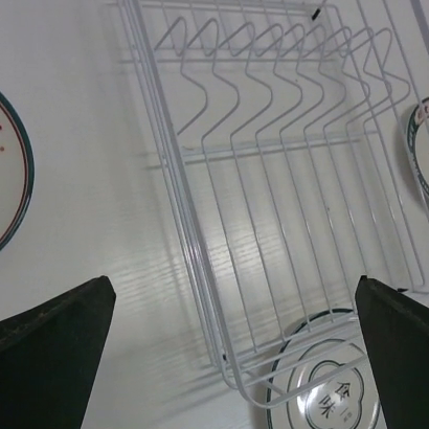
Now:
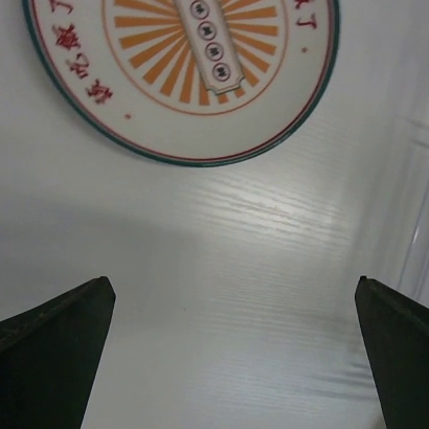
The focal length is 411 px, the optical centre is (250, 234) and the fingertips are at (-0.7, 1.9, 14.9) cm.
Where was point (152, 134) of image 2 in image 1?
out of view
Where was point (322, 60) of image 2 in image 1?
[20, 148]
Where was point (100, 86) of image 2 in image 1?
out of view
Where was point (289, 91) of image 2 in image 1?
[7, 185]
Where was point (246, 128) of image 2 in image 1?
out of view
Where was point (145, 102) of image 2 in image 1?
out of view
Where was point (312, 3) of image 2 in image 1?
out of view
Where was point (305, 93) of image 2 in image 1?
[19, 178]
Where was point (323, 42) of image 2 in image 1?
[13, 135]
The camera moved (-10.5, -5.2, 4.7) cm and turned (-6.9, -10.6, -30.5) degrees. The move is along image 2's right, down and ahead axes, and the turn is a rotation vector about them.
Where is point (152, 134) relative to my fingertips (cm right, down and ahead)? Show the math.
Same point in image 1: out of view, so can't triangulate
Depth by eye ≈ 26.4 cm
Right of the camera = (x - centre x) * depth / focal length = (152 - 250) * 26.4 / 411 = -6.3 cm
Down from the camera = (y - centre y) * depth / focal length = (134 - 234) * 26.4 / 411 = -6.4 cm
From the fingertips = (right, down, depth) - fingertips = (-6.3, -6.4, 26.4) - (-0.7, 1.9, 14.9) = (-5.6, -8.3, 11.5) cm
Between the fingers? no
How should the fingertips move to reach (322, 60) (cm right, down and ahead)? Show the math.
Same point in image 1: (20, 148)
Lens distortion: small
With the camera's turn undone = (20, 148) rotated by (6.9, 10.6, 30.5) degrees = (184, 20)
Parallax in x = 184 - 322 = -138 px
Pixels from centre = 184 - 250 = -66 px
Depth = (focal length * move right - pixels from centre * move ahead) / parallax = (411 * (-10.5) - (-66) * 4.7) / (-138) = (-4315.5 - (-310.2)) / (-138) = -4005.3 / (-138) = 29.0 cm
Right of the camera = (x - centre x) * depth / focal length = (322 - 250) * 29.0 / 411 = 5.1 cm
Down from the camera = (y - centre y) * depth / focal length = (60 - 234) * 29.0 / 411 = -12.3 cm
From the fingertips = (right, down, depth) - fingertips = (5.1, -12.3, 29.0) - (-0.7, 1.9, 14.9) = (5.8, -14.2, 14.1) cm
Between the fingers? no
